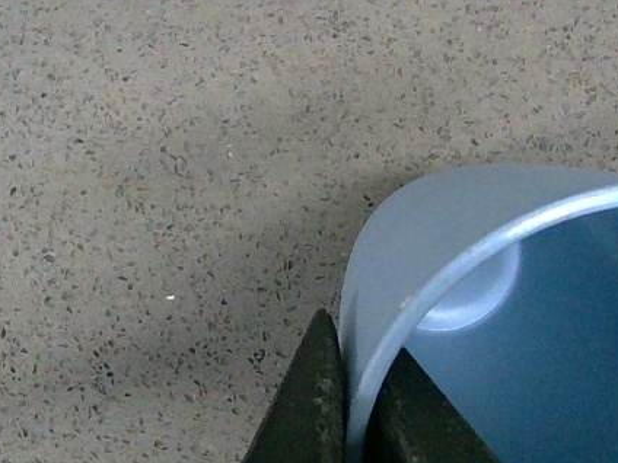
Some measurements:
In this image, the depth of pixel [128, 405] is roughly 188 mm.
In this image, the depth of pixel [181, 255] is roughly 197 mm.
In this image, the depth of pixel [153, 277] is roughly 196 mm.
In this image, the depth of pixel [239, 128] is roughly 205 mm.
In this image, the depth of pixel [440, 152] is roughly 200 mm.
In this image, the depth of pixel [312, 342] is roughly 88 mm.
